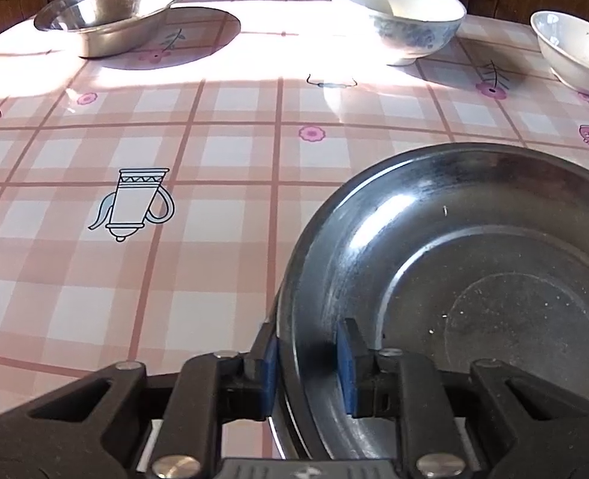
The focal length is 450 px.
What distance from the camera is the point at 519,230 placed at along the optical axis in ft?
0.67

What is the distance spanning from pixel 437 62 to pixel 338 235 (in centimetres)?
32.3

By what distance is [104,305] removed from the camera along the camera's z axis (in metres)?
0.22

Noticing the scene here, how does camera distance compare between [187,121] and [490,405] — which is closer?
[490,405]

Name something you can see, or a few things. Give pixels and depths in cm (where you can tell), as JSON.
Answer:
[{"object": "large steel plate", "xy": [505, 302], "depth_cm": 18.4}, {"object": "small steel bowl", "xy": [111, 13], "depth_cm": 43.9}, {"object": "blue-patterned white bowl", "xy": [397, 17]}, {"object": "plain white bowl", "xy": [586, 52], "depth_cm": 43.7}, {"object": "pink checked cloth", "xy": [72, 157], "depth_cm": 30.0}]

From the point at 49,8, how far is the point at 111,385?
19.08 inches

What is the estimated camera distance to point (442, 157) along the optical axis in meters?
0.20

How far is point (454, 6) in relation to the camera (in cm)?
37.6

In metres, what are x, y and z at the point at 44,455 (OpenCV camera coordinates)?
(-0.040, 0.034, 0.057)

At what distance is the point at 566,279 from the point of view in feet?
0.62

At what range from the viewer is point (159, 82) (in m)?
0.37

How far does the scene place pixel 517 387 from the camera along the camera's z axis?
8.1 centimetres

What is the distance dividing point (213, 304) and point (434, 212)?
119mm

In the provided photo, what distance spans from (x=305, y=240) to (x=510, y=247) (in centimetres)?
10.5

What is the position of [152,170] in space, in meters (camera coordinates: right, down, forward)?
(-0.096, -0.046, 0.292)

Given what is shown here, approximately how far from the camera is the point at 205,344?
21.1 centimetres

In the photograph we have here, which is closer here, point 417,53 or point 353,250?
point 353,250

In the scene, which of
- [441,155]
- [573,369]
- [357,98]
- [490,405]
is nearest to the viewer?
[490,405]
